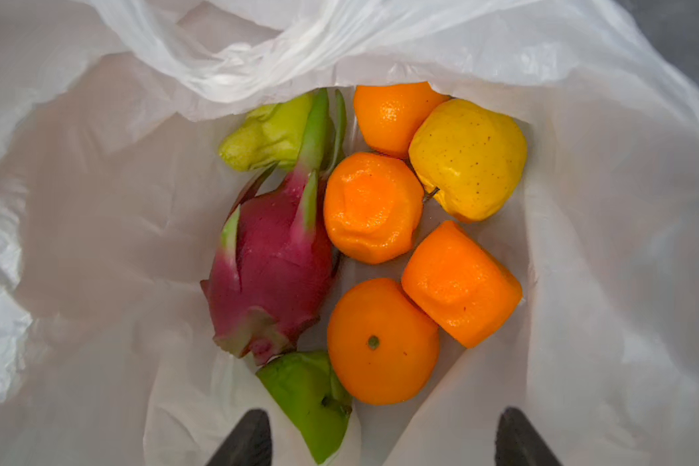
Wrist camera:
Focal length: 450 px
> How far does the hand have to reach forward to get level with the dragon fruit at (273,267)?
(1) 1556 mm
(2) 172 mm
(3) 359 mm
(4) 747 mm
2
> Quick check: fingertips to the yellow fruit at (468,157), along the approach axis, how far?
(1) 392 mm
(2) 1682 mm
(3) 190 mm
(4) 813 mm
3
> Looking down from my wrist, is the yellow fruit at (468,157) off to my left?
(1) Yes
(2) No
2
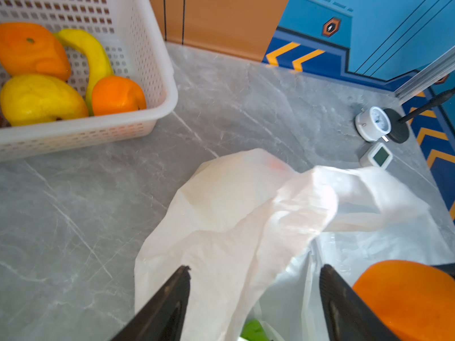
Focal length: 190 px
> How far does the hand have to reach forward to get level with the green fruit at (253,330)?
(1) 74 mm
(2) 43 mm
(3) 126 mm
1
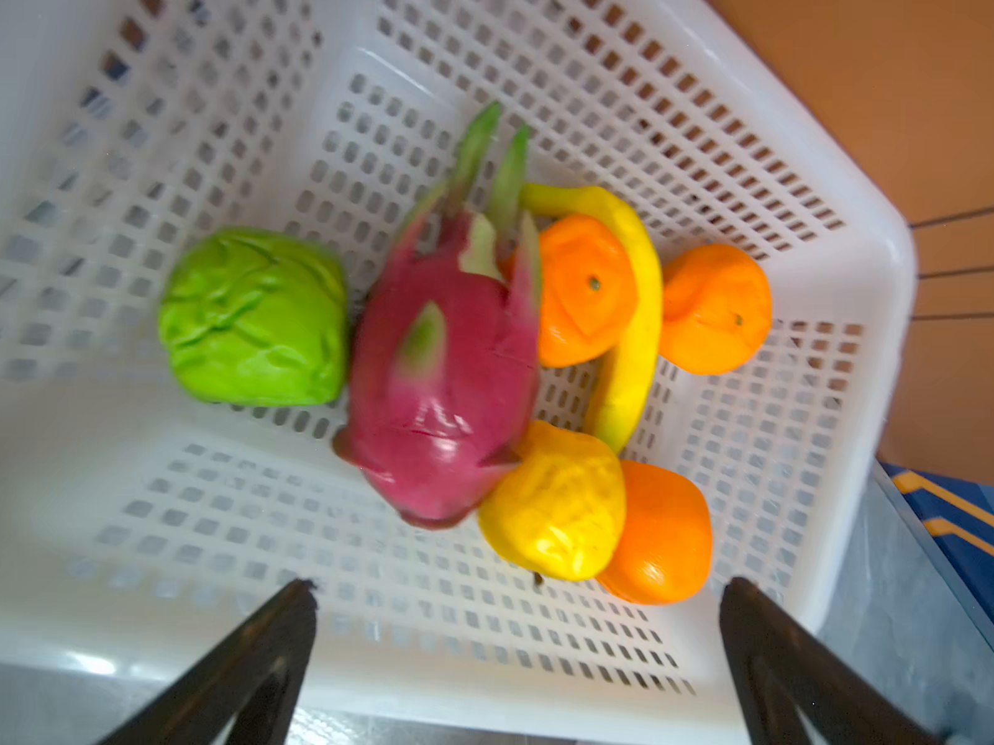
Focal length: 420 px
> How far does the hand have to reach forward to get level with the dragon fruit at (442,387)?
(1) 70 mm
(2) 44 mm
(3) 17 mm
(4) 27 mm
1
